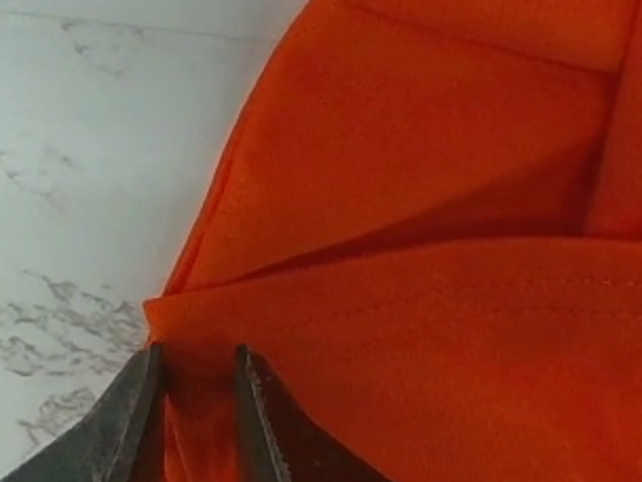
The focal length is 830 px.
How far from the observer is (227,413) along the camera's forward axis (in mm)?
154

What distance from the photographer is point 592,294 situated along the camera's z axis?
0.482ft

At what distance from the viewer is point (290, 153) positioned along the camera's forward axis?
14.0 cm

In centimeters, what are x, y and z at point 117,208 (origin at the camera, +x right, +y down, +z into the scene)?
(-3.6, -0.6, 14.4)

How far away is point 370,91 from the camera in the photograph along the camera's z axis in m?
0.138

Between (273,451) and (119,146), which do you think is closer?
(273,451)

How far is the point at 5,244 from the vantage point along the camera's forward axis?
0.142 m

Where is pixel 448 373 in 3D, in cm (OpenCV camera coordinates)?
(2.3, 2.4, 15.5)

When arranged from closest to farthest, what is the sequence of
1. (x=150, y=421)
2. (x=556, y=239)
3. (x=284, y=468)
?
(x=284, y=468) → (x=150, y=421) → (x=556, y=239)

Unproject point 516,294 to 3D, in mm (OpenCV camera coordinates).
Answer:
(33, 9, 149)

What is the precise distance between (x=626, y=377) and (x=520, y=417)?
0.020 m

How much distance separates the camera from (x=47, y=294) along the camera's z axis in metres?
0.149

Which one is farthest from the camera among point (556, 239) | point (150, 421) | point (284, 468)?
point (556, 239)

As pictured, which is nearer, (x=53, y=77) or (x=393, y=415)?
(x=53, y=77)

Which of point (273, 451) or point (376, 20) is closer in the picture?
point (273, 451)

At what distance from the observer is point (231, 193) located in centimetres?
14.2

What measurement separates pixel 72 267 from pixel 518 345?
0.082m

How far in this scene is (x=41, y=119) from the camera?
0.132 metres

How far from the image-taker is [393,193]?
145mm

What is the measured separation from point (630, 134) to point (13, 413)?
0.125m

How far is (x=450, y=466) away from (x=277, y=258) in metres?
0.054

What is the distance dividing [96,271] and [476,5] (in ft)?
0.259
